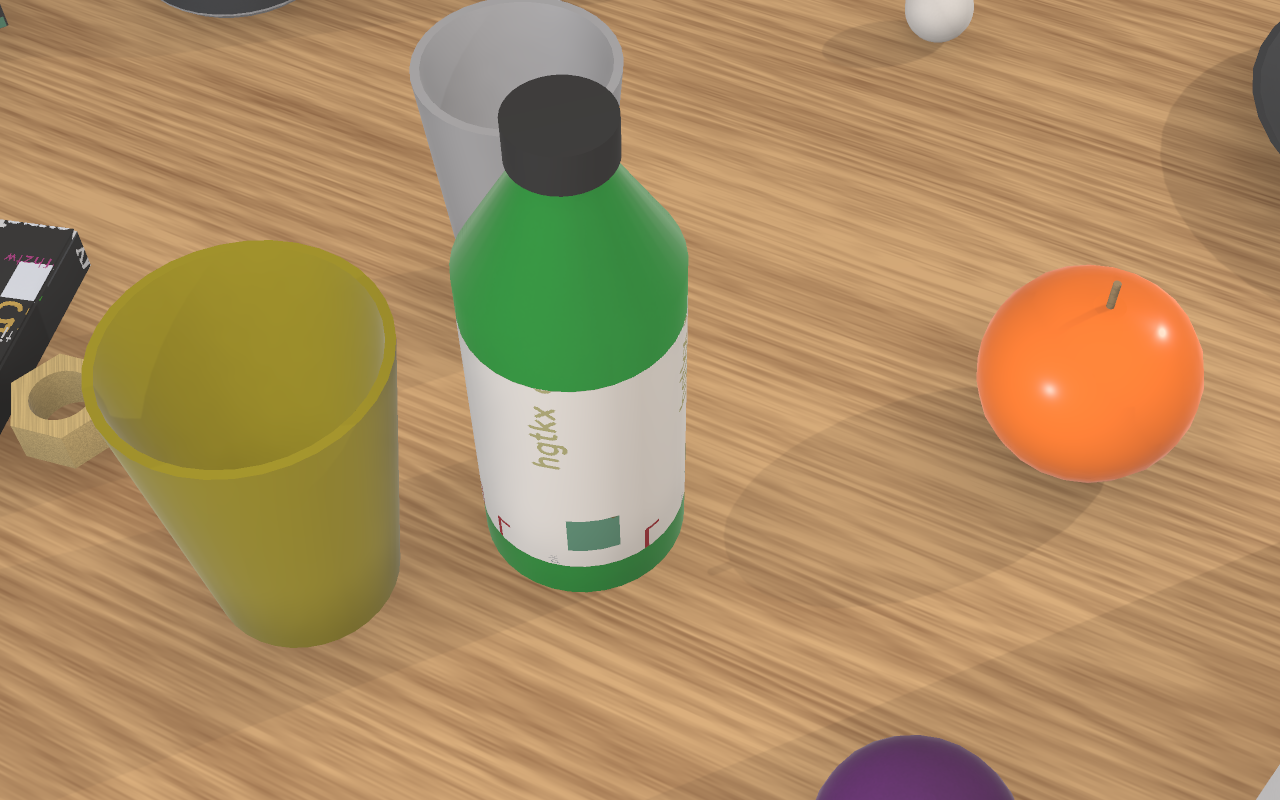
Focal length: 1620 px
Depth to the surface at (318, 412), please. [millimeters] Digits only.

500

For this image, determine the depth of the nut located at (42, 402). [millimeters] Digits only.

547

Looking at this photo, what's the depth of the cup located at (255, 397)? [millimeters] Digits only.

494

